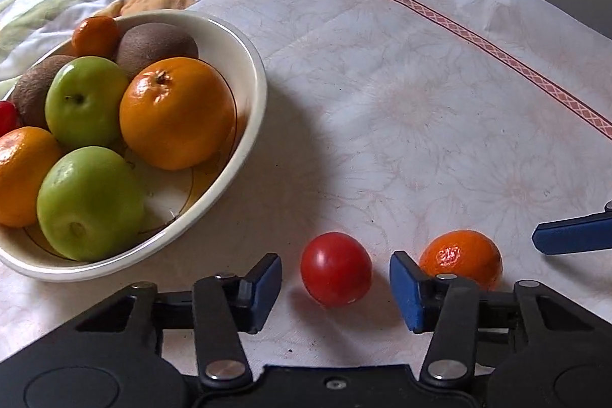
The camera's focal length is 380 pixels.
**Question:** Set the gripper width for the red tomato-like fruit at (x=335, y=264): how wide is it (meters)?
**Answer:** 0.03 meters

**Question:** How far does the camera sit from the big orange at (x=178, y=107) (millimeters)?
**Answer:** 165 millimeters

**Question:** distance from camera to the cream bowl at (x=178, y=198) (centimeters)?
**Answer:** 19 centimeters

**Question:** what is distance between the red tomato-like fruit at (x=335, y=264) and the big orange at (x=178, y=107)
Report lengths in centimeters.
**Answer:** 10 centimeters

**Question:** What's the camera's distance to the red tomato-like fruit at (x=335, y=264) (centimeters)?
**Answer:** 15 centimeters

